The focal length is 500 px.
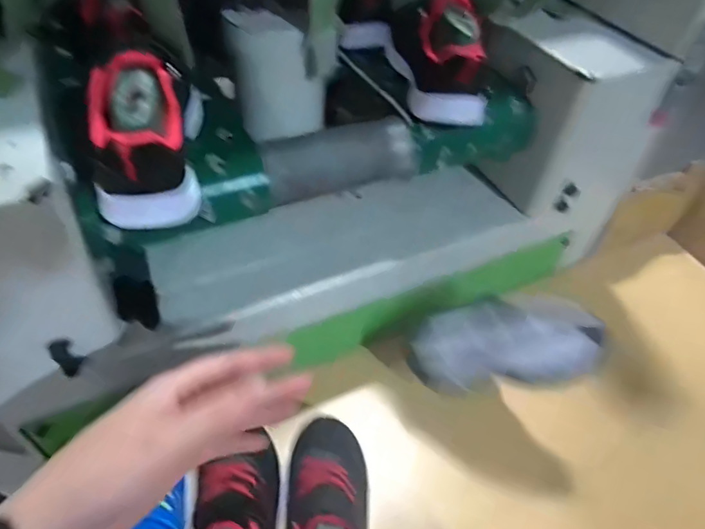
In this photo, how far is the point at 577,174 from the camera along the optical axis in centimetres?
53.0

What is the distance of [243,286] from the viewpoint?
0.50 meters

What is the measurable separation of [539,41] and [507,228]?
0.614 feet

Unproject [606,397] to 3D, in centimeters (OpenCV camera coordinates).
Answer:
(30.0, 15.7, 59.3)

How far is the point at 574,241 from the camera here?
638 mm

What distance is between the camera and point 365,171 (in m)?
0.45

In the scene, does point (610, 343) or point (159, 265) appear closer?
point (159, 265)

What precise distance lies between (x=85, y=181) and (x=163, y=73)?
0.10m

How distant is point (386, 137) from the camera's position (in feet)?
1.46

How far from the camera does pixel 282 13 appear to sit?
1.588 ft

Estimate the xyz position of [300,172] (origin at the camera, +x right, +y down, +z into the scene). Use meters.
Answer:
(-0.043, -0.077, 0.420)

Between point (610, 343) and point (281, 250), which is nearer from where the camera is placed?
point (281, 250)

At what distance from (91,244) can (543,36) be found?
44.0 cm

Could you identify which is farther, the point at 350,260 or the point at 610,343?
the point at 610,343

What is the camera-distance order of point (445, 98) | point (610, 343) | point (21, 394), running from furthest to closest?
point (610, 343) > point (445, 98) > point (21, 394)

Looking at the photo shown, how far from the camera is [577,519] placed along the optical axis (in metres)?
0.51

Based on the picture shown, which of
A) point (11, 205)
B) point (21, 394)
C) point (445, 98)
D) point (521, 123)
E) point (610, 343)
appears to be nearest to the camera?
point (11, 205)

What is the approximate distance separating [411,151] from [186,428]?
306 millimetres

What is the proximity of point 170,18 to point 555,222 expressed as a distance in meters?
0.44

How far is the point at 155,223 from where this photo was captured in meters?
0.35

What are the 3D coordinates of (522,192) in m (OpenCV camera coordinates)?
(0.182, -0.077, 0.536)

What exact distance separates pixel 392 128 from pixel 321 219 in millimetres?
127

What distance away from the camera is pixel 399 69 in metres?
0.53
